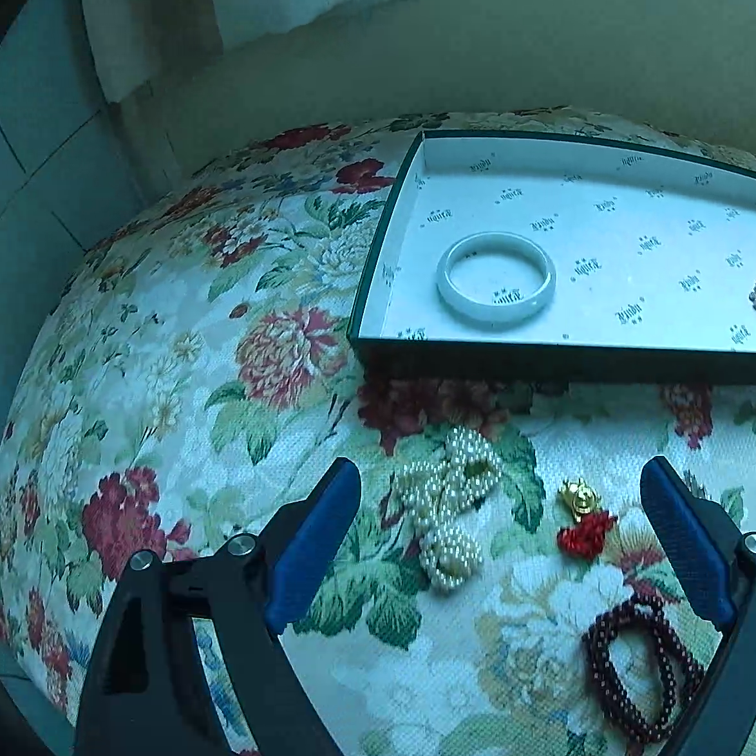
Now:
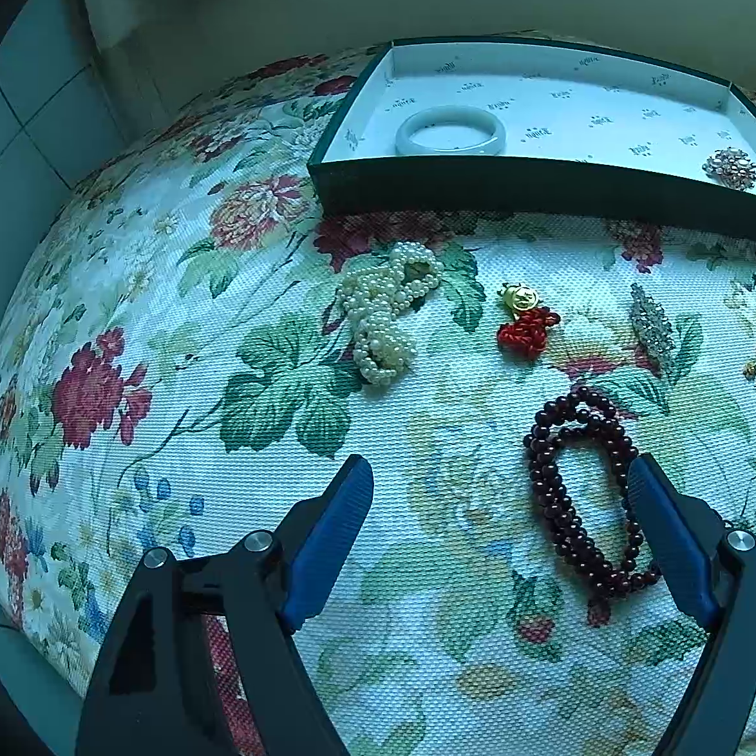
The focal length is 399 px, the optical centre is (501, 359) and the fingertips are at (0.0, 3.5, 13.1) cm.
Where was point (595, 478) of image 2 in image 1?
[639, 656]
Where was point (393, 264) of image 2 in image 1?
[453, 466]
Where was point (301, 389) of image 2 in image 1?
[366, 583]
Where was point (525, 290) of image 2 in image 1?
[584, 489]
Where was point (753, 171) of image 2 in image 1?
out of view
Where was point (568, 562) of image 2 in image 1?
[613, 722]
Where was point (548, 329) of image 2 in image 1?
[606, 532]
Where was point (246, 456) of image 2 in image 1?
[318, 640]
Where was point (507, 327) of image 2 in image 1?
[568, 532]
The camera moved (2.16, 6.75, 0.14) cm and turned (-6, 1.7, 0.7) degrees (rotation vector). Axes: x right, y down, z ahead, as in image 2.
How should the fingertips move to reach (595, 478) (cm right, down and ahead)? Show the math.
Same point in image 1: (639, 656)
Lens distortion: too large to triangulate
Depth by eye: about 13.8 cm
Right of the camera: about 3.4 cm
Down from the camera: about 4.4 cm
Offset = (right, down, depth) - fingertips = (3.4, 4.4, 13.8) - (0.0, 3.5, 13.1) = (3.4, 0.9, 0.7) cm
Would the fingertips close on that exact spot? maybe
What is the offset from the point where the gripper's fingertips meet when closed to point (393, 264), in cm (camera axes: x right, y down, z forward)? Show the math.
Same point in image 1: (453, 466)
Lens distortion: small
Without the rotation = (453, 466) rotated by (6, -1.7, -0.7) degrees = (443, 423)
Shift in y = 423 - 264 = 159 px
Pixels from centre = 423 - 359 = 64 px
Depth = (focal length * move down - pixels from centre * move ahead) / shift = (399 * 6.75 - 64 * 0.14) / 159 = (2693.25 - 8.96) / 159 = 2684.29 / 159 = 16.9 cm
Right of the camera: about -4.8 cm
Down from the camera: about -4.2 cm
Offset = (right, down, depth) - fingertips = (-4.8, -4.2, 16.9) - (0.0, 3.5, 13.1) = (-4.8, -7.7, 3.8) cm
Would the fingertips close on that exact spot? no
